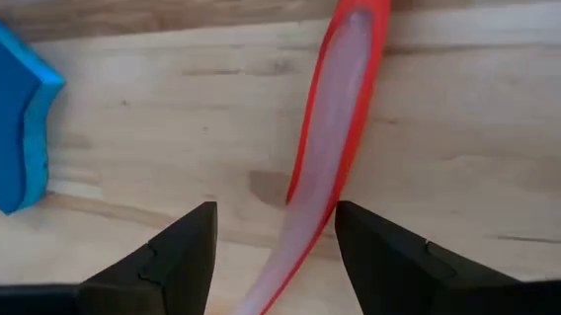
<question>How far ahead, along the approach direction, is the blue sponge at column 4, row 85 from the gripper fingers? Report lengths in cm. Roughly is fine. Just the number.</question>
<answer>7</answer>
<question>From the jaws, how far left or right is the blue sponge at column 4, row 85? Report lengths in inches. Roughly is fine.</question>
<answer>left 6</answer>
